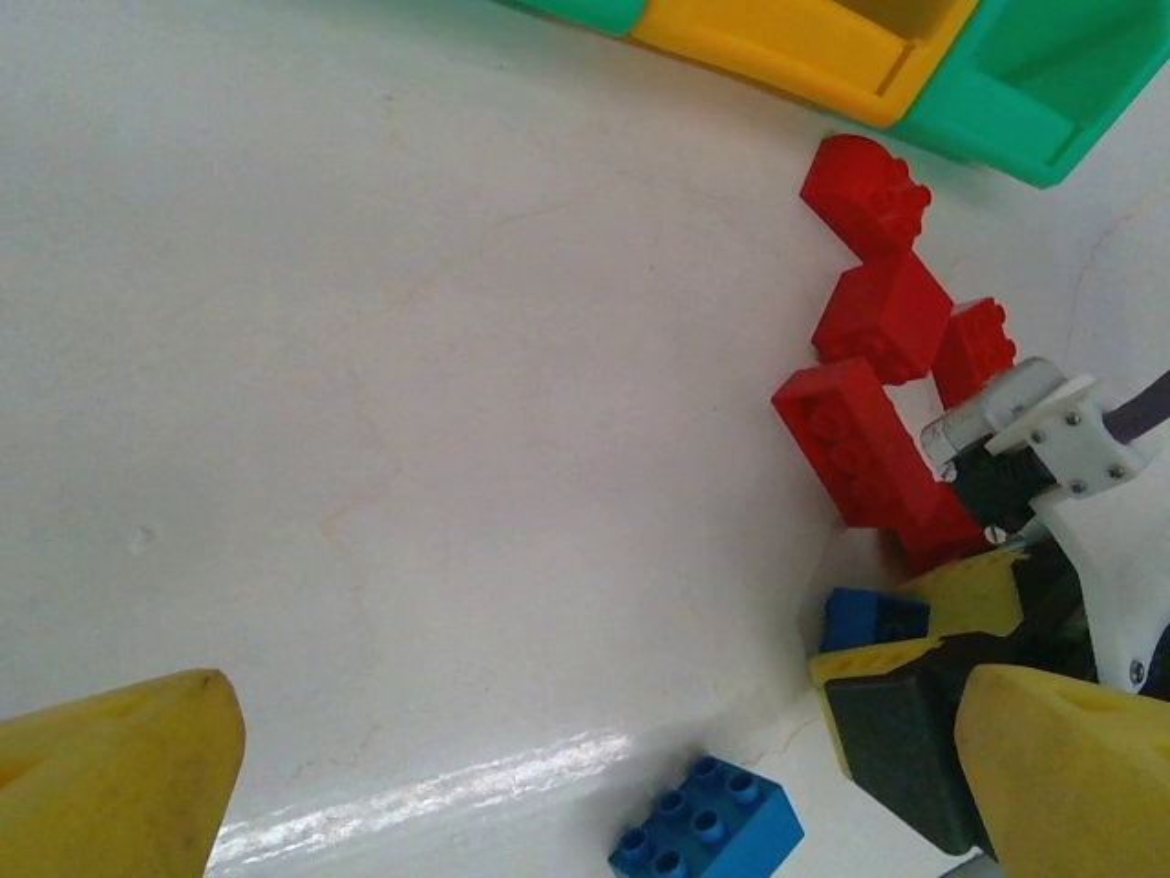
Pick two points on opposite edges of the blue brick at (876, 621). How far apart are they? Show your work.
True span ≈ 3.7 cm
Endpoints: (825, 621), (927, 621)
Apparent span = 927 − 825 = 102 px
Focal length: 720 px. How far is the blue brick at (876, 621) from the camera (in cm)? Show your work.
Depth = focal length × true span / apparent span = 720 × 3.7 / 102 = 26.1 cm
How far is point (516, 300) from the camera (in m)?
0.214
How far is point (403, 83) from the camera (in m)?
0.202
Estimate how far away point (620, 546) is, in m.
0.226
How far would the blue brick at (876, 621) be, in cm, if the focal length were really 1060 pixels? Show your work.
Depth = focal length × true span / apparent span = 1060 × 3.7 / 102 = 38.5 cm
